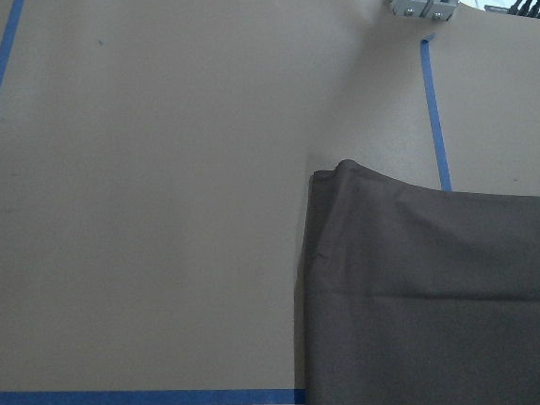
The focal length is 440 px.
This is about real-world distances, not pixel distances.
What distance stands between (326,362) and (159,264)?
0.476ft

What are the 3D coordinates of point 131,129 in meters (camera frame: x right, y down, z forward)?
(-0.118, -0.062, 0.375)

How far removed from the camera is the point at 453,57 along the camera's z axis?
0.46 meters

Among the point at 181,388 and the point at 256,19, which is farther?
the point at 256,19

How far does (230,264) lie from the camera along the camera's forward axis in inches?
13.50

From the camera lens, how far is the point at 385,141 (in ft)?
1.34

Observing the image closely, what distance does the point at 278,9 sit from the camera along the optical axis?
0.45m

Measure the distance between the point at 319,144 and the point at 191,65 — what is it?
139 millimetres

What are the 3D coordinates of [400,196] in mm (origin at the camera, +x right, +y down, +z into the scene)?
(116, -5, 388)

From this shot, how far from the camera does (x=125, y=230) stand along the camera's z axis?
1.121 feet

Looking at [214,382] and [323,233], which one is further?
[323,233]

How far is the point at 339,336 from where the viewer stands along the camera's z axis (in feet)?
1.09

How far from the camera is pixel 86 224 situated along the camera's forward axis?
339 mm

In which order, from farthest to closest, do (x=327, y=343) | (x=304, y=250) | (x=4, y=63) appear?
1. (x=4, y=63)
2. (x=304, y=250)
3. (x=327, y=343)

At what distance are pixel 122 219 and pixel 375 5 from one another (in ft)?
1.14

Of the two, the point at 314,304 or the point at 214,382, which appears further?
the point at 314,304

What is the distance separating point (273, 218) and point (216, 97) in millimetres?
126

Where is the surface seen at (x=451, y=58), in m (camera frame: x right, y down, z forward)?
(0.192, -0.152, 0.460)

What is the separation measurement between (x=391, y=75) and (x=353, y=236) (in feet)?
0.59

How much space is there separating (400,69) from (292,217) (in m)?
0.20

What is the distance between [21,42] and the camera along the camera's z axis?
391 mm

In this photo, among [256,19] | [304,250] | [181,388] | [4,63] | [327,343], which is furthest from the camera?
[256,19]

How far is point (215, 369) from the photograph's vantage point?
312 millimetres
